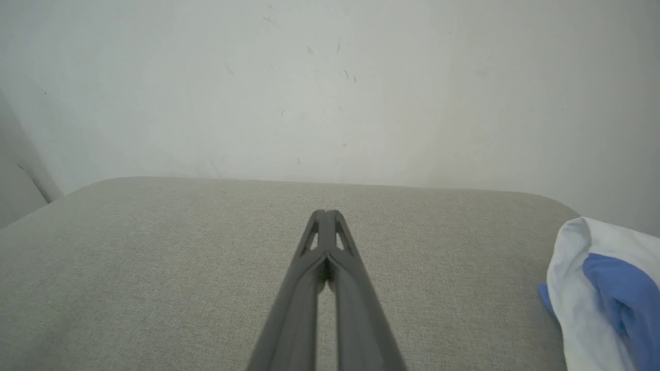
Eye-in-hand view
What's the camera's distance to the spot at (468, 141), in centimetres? 56 cm
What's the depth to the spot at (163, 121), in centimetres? 68 cm
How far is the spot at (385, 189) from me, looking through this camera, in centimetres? 46 cm
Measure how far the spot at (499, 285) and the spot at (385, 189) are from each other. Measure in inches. 9 in
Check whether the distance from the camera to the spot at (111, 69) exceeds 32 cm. yes
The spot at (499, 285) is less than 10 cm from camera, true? no
